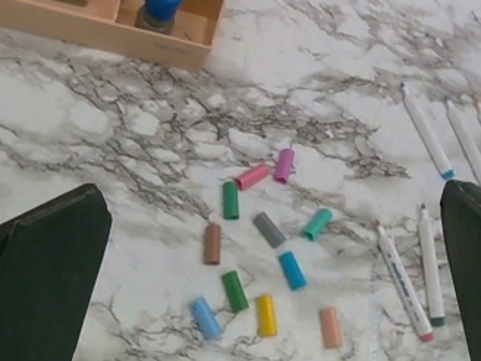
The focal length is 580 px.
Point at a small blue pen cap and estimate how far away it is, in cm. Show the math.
Position in the image: (210, 327)
Endpoints: (196, 299), (215, 338)
Size in pixels = √((215 - 196)² + (338 - 299)²) = 43 px
Actual size ≈ 3.1 cm
Distance = focal length × actual size / size in pixels = 580 × 3.1 / 43 = 41.8 cm
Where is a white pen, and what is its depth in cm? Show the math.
Position in the image: (402, 281)
Endpoints: (376, 222), (429, 341)
Size in pixels = √((429 - 376)² + (341 - 222)²) = 130 px
Actual size ≈ 11.0 cm
Distance = focal length × actual size / size in pixels = 580 × 11.0 / 130 = 49.1 cm
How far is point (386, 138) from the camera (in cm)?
57.5
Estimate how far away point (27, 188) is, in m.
0.420
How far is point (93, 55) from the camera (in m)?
0.487
